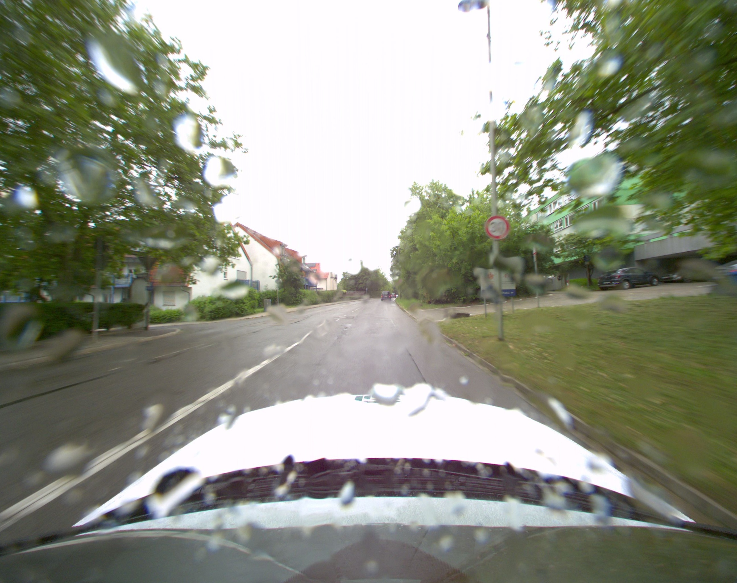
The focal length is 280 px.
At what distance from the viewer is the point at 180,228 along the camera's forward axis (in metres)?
10.1

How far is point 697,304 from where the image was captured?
29.1 ft

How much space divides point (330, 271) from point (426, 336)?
209ft

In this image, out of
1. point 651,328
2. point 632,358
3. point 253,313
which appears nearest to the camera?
point 632,358

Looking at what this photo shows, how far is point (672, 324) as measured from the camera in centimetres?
680

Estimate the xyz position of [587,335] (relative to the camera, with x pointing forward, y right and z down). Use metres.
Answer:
(6.77, 5.24, 1.10)

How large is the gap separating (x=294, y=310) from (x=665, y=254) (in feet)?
102

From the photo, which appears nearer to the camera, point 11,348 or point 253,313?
point 11,348

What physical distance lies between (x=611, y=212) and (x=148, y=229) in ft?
48.2

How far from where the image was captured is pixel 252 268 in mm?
37524

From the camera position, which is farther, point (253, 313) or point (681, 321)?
point (253, 313)

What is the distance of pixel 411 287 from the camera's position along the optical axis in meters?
36.0

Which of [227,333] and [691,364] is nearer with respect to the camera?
[691,364]

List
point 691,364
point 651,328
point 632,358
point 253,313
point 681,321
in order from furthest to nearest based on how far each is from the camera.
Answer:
point 253,313 → point 681,321 → point 651,328 → point 632,358 → point 691,364

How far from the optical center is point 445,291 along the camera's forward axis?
21.4 metres

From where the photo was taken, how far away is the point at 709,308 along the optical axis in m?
8.07

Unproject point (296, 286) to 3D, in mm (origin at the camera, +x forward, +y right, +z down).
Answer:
(34283, -9591, -434)

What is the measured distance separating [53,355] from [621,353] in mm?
13517

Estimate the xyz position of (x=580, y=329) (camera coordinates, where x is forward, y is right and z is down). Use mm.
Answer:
(7320, 5496, 1035)

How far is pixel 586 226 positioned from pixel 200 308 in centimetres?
3374

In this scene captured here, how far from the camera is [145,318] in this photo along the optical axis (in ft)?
43.2

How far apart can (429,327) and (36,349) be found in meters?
12.9

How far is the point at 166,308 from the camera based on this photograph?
2629 cm
